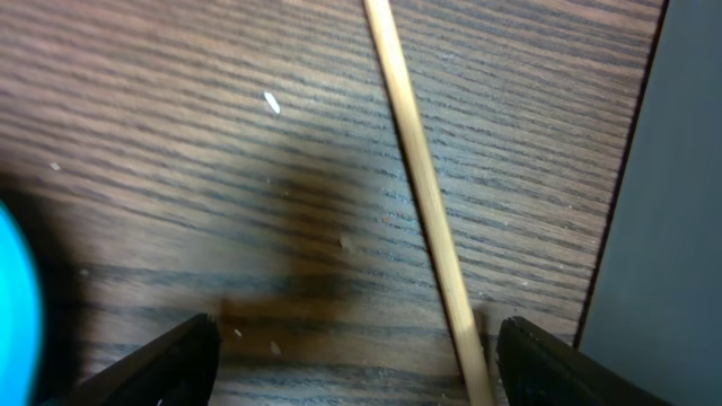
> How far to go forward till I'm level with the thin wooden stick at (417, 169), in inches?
1.1 in
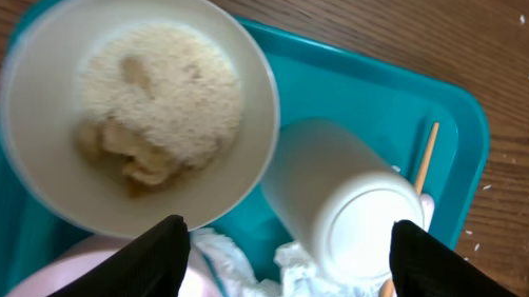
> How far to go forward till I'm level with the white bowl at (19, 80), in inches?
2.5 in
